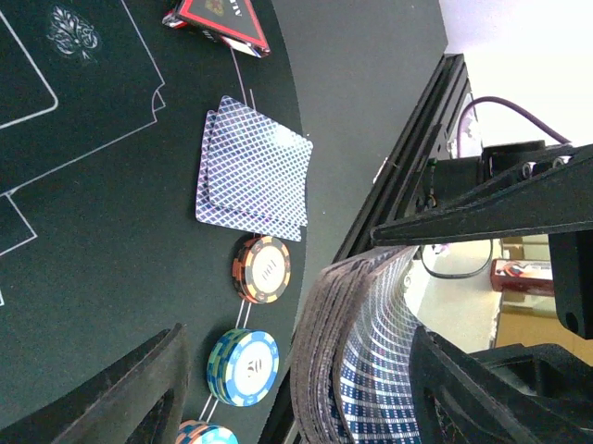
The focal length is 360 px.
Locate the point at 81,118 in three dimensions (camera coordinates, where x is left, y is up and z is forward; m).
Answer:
(0.089, 0.043, 0.147)

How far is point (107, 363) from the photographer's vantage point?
0.505 ft

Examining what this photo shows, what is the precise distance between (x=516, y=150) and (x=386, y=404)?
1.158 ft

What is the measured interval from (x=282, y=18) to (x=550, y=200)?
21.7cm

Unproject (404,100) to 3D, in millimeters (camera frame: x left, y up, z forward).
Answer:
(-122, 142, 416)

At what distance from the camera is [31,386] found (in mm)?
133

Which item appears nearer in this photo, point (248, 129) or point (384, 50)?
point (248, 129)

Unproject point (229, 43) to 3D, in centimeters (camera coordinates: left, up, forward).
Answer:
(3.9, 10.3, 20.6)

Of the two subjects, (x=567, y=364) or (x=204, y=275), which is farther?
(x=204, y=275)

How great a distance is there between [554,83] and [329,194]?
0.53 meters

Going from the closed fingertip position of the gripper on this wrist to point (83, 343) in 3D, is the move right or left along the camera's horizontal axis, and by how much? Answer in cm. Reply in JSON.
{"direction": "left", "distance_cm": 8.8}

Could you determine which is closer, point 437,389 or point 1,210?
point 437,389

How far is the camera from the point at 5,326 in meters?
0.13

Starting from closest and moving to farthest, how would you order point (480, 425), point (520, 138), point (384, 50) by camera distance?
point (480, 425) < point (384, 50) < point (520, 138)

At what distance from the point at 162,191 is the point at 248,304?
8.5 cm

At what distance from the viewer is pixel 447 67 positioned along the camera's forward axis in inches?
22.67

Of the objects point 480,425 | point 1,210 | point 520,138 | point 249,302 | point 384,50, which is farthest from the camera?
point 520,138

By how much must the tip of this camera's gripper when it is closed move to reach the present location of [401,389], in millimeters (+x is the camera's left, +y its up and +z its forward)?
(-28, -12, 4)

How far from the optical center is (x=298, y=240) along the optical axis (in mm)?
247

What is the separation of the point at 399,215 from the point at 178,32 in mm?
276

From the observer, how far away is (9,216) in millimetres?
129

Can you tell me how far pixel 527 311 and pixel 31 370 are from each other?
150.51 inches

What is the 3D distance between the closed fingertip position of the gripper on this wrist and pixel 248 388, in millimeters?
117

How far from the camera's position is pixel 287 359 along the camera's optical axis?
0.25 meters

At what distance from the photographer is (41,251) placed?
136mm

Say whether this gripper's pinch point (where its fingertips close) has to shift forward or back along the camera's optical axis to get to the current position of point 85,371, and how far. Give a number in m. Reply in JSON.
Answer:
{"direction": "forward", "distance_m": 0.052}

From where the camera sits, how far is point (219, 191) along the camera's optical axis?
19.6 centimetres
